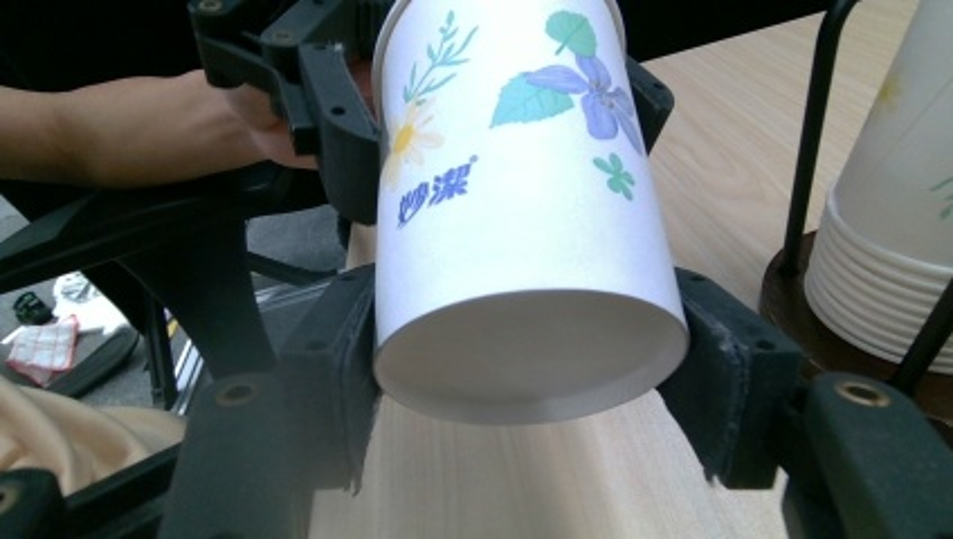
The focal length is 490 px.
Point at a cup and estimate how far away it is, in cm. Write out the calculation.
Location: (533, 331)
Edge pixels: (379, 212), (658, 210)
Size in the image = sqrt((658 - 379)**2 + (212 - 210)**2) = 279 px
Actual size ~ 4.0 cm
Distance = focal length * actual size / size in the image = 490 * 4.0 / 279 = 7.0 cm
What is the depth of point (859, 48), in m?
0.379
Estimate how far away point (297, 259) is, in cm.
155.9
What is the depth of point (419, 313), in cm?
6.1
